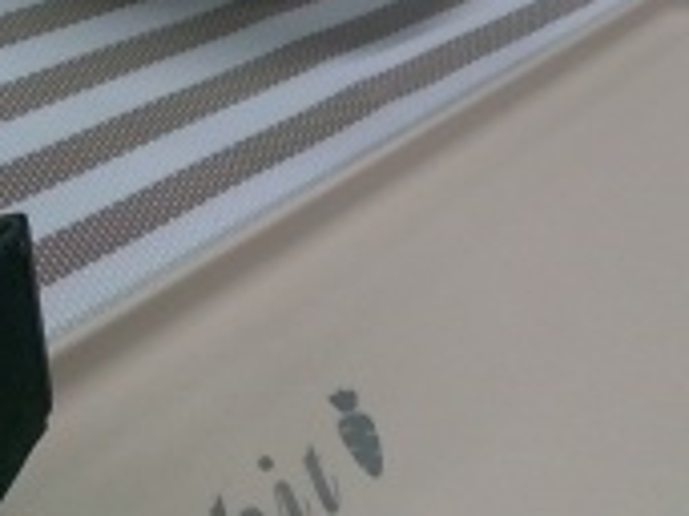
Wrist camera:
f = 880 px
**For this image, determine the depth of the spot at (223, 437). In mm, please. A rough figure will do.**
Approximately 179 millimeters.

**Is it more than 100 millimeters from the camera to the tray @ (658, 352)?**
Yes.

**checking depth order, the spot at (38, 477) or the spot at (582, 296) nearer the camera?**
The spot at (38, 477).

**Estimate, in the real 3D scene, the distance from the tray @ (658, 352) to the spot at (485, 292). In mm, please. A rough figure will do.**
Approximately 49 millimeters.

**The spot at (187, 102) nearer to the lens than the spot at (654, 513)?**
No.

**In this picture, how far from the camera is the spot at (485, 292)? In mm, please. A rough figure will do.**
Approximately 220 millimeters.

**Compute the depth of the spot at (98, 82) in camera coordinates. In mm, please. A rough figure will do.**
Approximately 231 millimeters.

